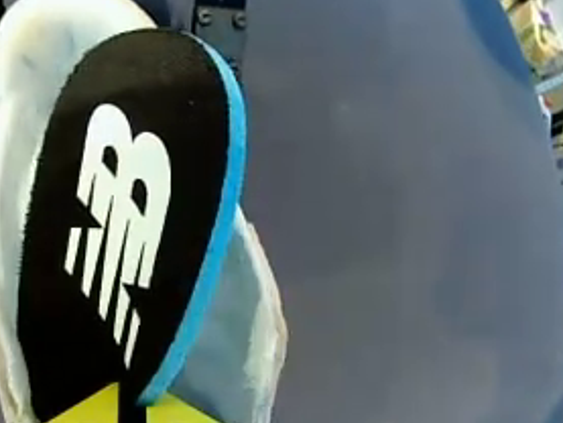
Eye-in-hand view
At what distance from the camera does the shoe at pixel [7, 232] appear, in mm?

From the viewpoint of this photo, the shoe at pixel [7, 232] is 102 millimeters away.

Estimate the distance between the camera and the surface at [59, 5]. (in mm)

The range from the camera to the surface at [59, 5] is 100 millimeters.

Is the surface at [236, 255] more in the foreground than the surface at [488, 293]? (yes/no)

Yes.

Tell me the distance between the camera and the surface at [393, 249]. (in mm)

From the viewpoint of this photo, the surface at [393, 249] is 255 millimeters away.

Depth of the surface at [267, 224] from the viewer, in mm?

The surface at [267, 224] has a depth from the camera of 228 millimeters.

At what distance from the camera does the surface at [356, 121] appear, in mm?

The image puts the surface at [356, 121] at a depth of 261 millimeters.

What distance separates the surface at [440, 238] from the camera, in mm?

The range from the camera to the surface at [440, 238] is 271 millimeters.

